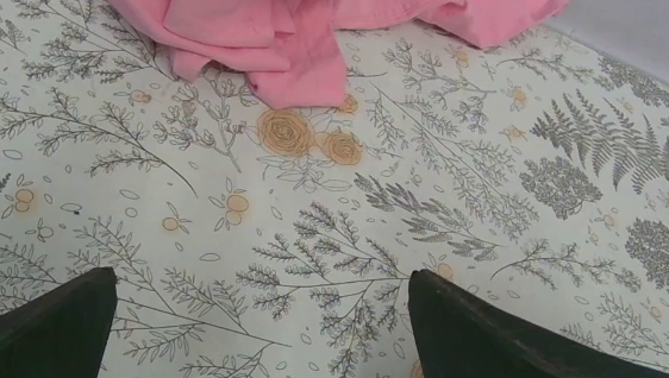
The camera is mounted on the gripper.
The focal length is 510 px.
The scene depth at the point at (x=235, y=219) is 295 millimetres.
The point at (x=421, y=279) lies at roughly 141 millimetres from the camera.
The depth of the point at (x=7, y=112) is 272 millimetres.
Out of the point at (x=592, y=232) and the point at (x=576, y=92), the one further from the camera is the point at (x=576, y=92).
The point at (x=188, y=265) lies at roughly 271 millimetres from the camera.
From the lens, the point at (x=80, y=105) is about 292 millimetres away.
As the crow flies, the point at (x=576, y=92) to the point at (x=421, y=279) is 407 millimetres.
